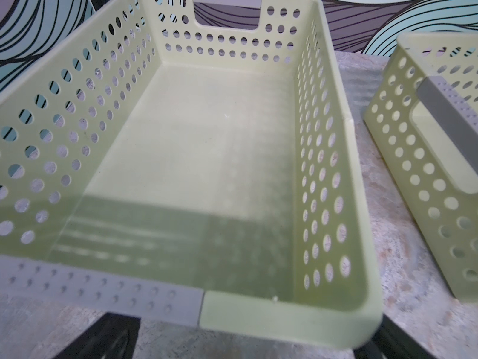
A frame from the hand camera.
Weighing the surface at (370, 92) against the surface at (406, 168) for camera distance, the nearer is the surface at (406, 168).
The pale green rectangular basket located at (191, 140) appears at a camera distance of 0.218 meters.
From the lens, the surface at (346, 127) is about 0.110 meters away.
